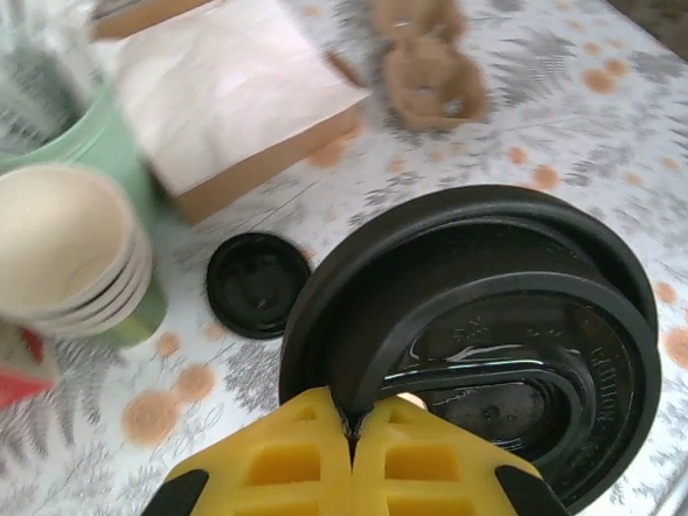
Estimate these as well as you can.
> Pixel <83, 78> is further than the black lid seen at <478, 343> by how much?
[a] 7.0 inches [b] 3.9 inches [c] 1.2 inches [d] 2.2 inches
[a] 7.0 inches
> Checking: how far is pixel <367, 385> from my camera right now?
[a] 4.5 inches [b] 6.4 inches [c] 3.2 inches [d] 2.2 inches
[c] 3.2 inches
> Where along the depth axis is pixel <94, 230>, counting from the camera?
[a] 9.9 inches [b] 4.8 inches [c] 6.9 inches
[a] 9.9 inches
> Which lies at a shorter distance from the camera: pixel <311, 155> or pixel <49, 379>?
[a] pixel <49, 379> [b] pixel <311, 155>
[a] pixel <49, 379>
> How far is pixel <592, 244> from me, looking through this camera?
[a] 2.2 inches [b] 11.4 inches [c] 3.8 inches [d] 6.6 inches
[c] 3.8 inches
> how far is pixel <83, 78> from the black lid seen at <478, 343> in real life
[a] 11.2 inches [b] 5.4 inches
[a] 11.2 inches
